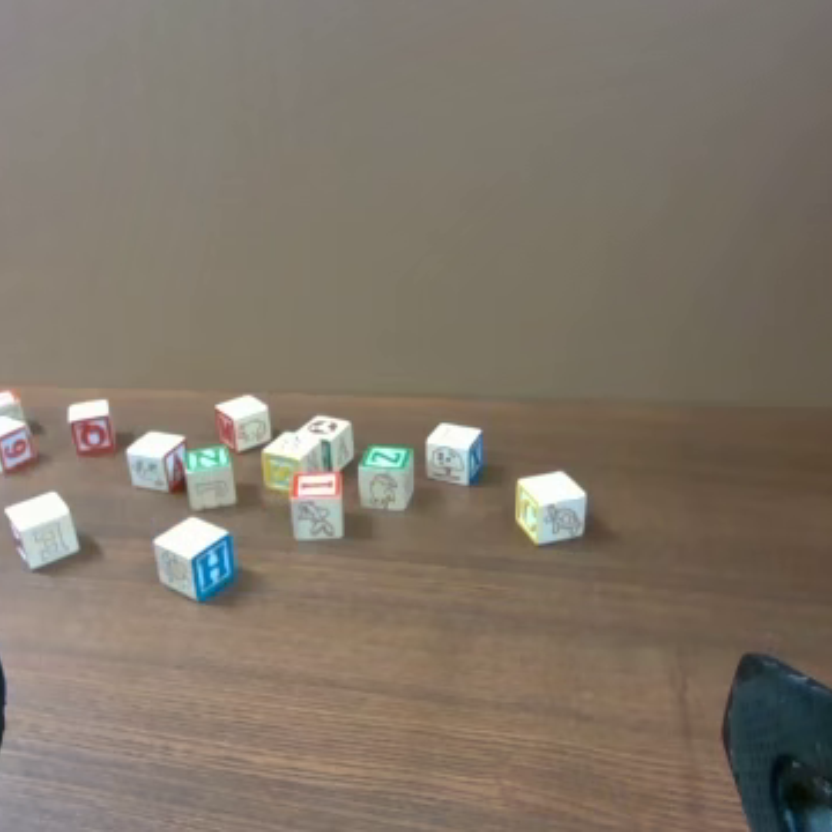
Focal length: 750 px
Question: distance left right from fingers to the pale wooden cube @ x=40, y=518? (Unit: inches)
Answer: 7.6 inches to the left

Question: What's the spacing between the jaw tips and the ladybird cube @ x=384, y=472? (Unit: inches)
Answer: 15.0 inches

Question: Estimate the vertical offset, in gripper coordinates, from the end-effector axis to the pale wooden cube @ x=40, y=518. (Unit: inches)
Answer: 6.6 inches down

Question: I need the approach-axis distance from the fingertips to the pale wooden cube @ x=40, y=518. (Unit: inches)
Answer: 11.8 inches

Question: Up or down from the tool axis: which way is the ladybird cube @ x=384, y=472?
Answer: down

